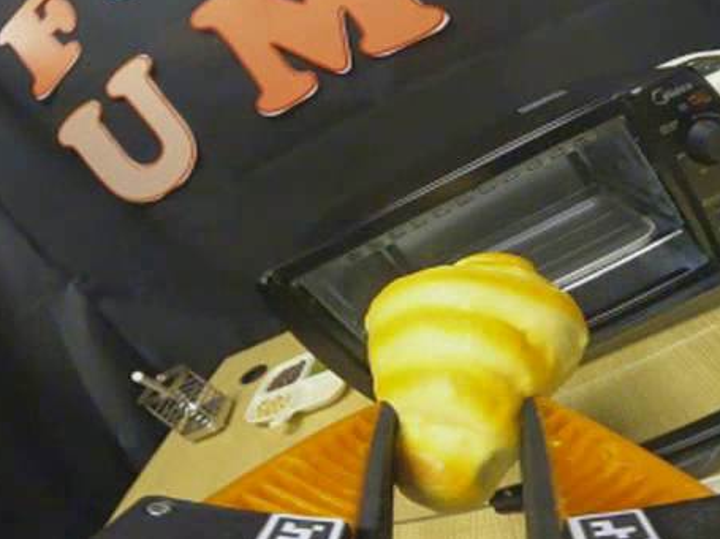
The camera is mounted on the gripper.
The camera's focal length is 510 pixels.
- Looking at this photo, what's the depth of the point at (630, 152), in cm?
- around 31.3 centimetres
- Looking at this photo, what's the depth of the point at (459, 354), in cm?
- around 15.0 centimetres
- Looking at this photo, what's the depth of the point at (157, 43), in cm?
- around 85.0 centimetres
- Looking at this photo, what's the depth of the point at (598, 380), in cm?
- around 34.5 centimetres
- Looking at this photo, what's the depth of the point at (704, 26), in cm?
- around 67.4 centimetres
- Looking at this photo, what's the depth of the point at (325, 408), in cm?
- around 60.2 centimetres
